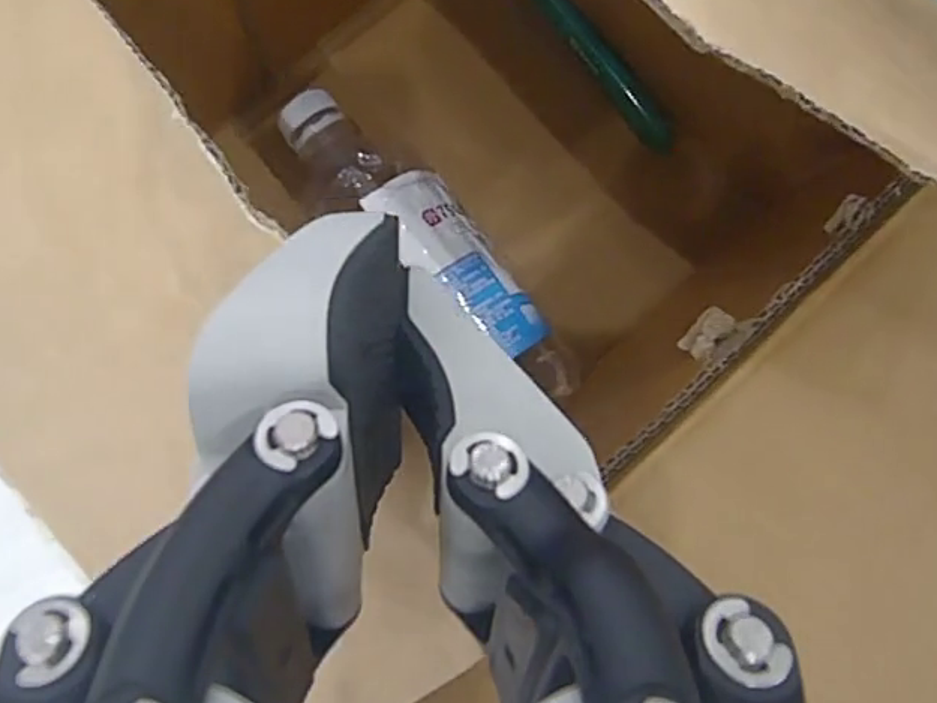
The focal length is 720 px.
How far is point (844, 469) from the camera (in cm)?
17.7
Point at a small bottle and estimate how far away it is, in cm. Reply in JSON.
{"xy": [351, 174], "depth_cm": 31.4}
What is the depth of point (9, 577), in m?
0.339
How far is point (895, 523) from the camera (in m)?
0.167
